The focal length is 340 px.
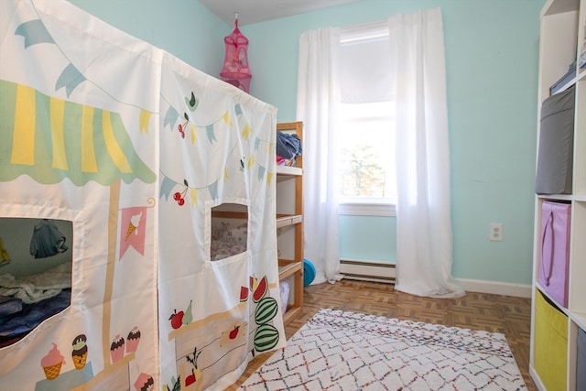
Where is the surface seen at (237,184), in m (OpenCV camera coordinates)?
(-0.23, -0.05, 1.42)

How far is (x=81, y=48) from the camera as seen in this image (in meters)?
0.82

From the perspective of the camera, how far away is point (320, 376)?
1.40 meters

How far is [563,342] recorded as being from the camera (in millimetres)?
1124

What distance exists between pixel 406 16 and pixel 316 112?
0.99 meters

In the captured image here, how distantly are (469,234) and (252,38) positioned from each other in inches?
101

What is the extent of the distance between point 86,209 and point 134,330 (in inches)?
14.7

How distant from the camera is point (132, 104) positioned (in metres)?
0.95

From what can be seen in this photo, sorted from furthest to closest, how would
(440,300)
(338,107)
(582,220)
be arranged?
(338,107), (440,300), (582,220)

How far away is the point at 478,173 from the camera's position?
8.34 feet

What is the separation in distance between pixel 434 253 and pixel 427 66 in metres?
1.39

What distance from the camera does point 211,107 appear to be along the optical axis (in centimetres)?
127

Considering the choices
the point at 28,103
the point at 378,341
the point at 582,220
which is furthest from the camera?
the point at 378,341

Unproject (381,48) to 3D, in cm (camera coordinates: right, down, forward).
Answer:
(72, -119, 278)

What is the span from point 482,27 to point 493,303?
77.5 inches

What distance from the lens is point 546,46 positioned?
1337mm

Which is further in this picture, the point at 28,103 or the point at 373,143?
the point at 373,143

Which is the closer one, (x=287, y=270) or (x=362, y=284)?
(x=287, y=270)

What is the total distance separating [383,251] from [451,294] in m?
0.60

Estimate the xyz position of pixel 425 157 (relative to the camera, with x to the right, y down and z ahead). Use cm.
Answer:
(98, -29, 255)

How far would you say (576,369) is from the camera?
1037 mm

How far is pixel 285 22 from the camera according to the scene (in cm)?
313

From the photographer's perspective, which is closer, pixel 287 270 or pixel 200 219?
pixel 200 219
